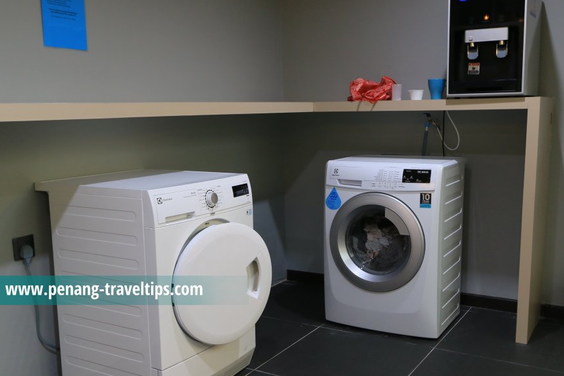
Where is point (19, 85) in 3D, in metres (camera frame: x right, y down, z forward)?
(-0.95, -0.37, 2.19)

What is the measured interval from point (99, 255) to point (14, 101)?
633 millimetres

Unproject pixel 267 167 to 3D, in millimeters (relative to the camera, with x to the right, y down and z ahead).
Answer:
(-85, -126, 3665)

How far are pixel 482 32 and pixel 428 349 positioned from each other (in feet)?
4.73

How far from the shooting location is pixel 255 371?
100 inches

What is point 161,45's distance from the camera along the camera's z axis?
2.83 meters

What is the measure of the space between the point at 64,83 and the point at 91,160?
1.07 feet

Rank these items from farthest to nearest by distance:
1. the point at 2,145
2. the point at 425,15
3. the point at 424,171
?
the point at 425,15 > the point at 424,171 > the point at 2,145

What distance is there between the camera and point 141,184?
215 centimetres

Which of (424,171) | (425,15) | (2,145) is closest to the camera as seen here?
(2,145)

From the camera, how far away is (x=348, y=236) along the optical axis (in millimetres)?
2979

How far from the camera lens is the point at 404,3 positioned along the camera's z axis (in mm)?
3308

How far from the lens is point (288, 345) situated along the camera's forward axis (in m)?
2.82

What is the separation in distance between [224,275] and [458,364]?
114cm

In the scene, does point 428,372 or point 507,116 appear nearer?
point 428,372

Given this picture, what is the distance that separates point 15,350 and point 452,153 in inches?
91.5

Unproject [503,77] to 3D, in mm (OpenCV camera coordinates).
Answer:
(974, -483, 2637)

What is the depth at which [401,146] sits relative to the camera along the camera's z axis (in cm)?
340

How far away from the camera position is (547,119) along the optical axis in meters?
2.82

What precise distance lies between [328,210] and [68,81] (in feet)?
4.38

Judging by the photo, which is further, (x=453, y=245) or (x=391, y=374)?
(x=453, y=245)

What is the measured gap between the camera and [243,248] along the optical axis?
2287 millimetres

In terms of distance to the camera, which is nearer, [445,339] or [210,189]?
[210,189]
